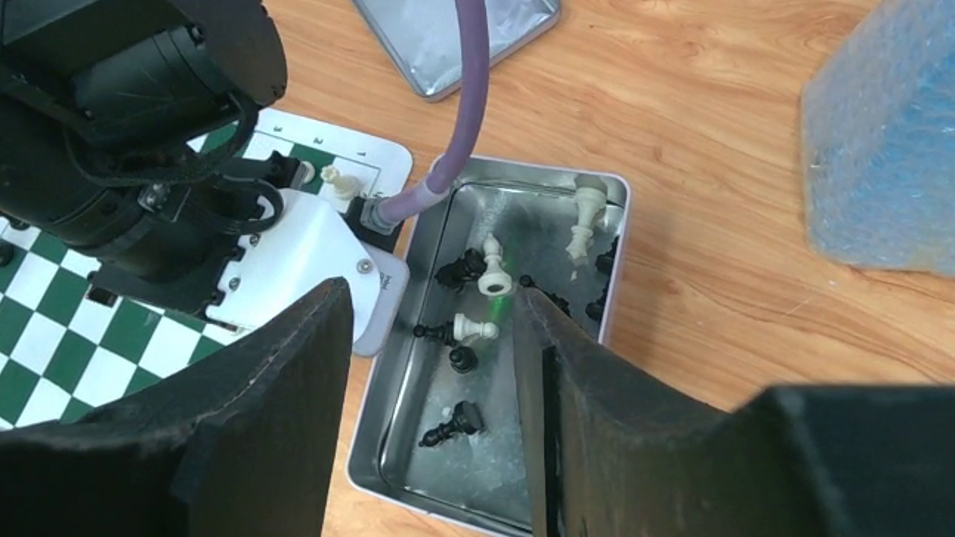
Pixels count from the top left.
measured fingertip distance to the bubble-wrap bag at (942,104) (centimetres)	20.7
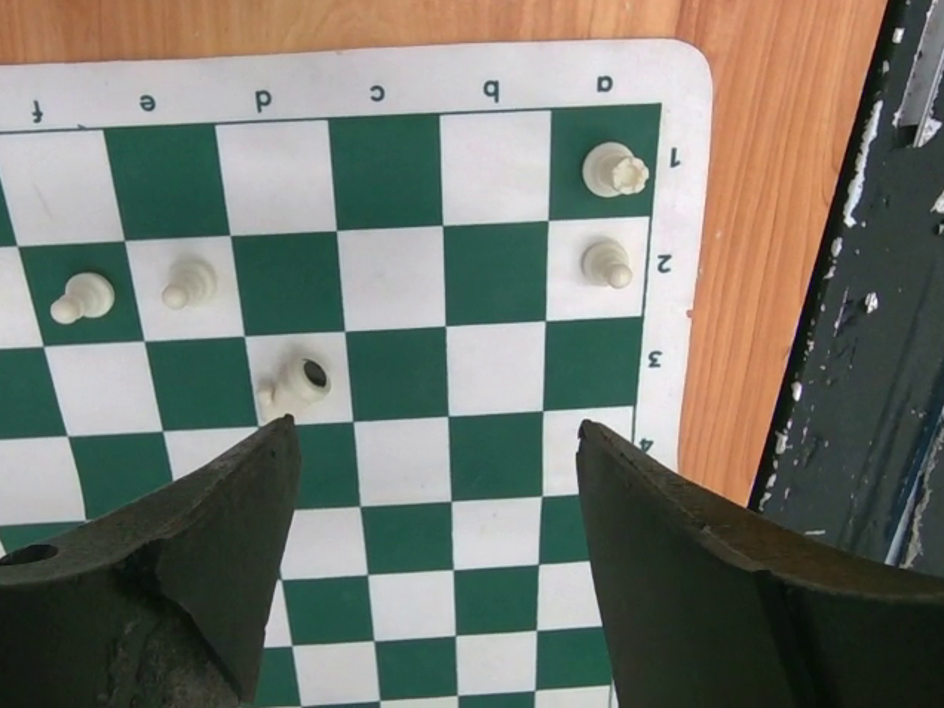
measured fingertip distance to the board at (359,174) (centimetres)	10.9
